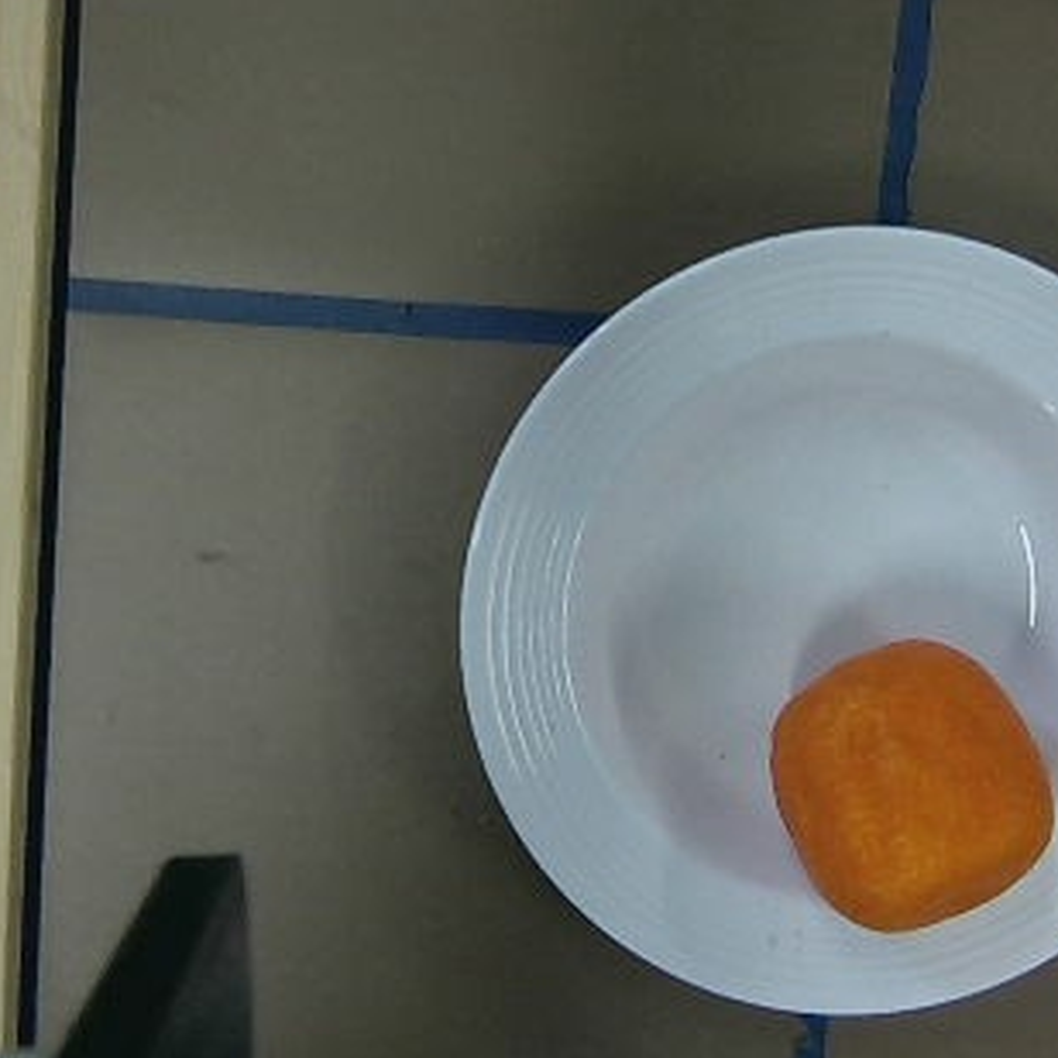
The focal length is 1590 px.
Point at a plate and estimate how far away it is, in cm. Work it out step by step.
Position in the image: (846, 441)
Opposite edges: (855, 228), (855, 1011)
Size in pixels = 1011 - 228 = 783 px
True size ≈ 22.3 cm
Depth = focal length * true size / size in pixels = 1590 * 22.3 / 783 = 45.3 cm
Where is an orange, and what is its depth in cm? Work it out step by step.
Position in the image: (915, 802)
Opposite edges: (848, 660), (971, 906)
Size in pixels = sqrt((971 - 848)^2 + (906 - 660)^2) = 275 px
True size ≈ 7.0 cm
Depth = focal length * true size / size in pixels = 1590 * 7.0 / 275 = 40.5 cm
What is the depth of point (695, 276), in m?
0.429
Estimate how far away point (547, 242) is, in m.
0.459
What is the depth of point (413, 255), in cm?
45.8
